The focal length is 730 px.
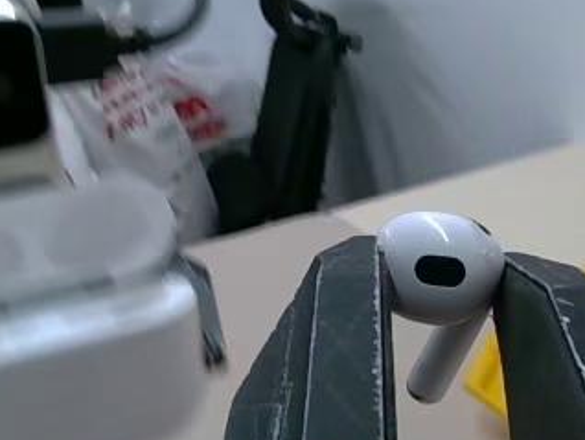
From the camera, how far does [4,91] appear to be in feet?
0.65

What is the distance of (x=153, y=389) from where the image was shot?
0.438ft

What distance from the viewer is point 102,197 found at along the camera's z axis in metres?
0.14

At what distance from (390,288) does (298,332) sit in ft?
0.09

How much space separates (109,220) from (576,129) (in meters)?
0.86

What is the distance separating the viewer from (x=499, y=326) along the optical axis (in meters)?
0.09

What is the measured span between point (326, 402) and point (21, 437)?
3.32 inches

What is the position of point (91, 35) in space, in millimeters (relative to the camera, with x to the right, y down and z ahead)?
(-57, -53, 216)

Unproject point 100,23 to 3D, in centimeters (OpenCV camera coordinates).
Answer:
(-5.5, -5.7, 21.8)

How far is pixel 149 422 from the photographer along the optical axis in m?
0.14

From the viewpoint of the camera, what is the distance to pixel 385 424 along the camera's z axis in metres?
0.06

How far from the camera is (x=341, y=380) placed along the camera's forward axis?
2.53 inches

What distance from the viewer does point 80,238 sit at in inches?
5.40

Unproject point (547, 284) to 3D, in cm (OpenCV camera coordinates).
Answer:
(2.8, 0.7, 7.7)

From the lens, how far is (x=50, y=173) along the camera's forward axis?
8.39 inches
